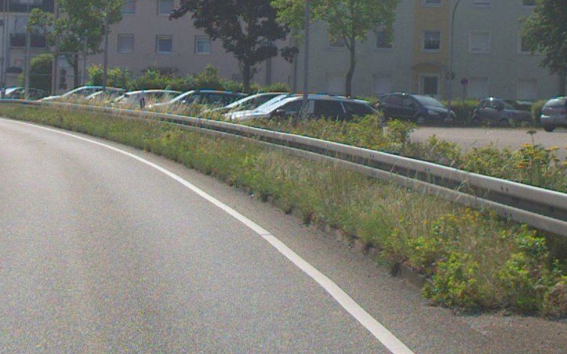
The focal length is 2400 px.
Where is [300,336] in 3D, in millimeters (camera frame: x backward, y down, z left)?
(-15143, 999, -106)

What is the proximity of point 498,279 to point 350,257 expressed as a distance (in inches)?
199

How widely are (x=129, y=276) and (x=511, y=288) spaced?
3988 millimetres

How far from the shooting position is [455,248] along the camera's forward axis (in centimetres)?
1817

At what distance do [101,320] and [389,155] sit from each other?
37.3ft

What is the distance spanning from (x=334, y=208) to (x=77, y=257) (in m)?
5.11

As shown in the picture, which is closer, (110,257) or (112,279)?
(112,279)

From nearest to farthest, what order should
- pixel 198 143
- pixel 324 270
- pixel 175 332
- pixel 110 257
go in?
pixel 175 332 → pixel 324 270 → pixel 110 257 → pixel 198 143

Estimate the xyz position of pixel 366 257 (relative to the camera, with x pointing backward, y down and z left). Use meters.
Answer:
(-21.88, 0.72, -0.75)

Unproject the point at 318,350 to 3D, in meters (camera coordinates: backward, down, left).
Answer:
(-14.34, 1.03, -0.21)

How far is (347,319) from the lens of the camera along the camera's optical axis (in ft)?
53.0

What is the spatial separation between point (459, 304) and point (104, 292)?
2.83 m

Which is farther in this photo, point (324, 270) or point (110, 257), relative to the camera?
point (110, 257)

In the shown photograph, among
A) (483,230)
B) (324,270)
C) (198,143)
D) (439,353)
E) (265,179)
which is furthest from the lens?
(198,143)

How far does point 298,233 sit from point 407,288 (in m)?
6.69

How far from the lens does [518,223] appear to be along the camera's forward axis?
63.0 feet

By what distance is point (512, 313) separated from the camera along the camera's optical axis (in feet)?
53.5

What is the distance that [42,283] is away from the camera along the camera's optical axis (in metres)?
18.9

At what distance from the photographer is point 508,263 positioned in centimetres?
1737

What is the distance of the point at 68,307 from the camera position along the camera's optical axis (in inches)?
664

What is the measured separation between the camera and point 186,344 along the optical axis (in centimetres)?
1450

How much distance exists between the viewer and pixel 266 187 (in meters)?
34.0

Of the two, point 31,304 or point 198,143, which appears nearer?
point 31,304
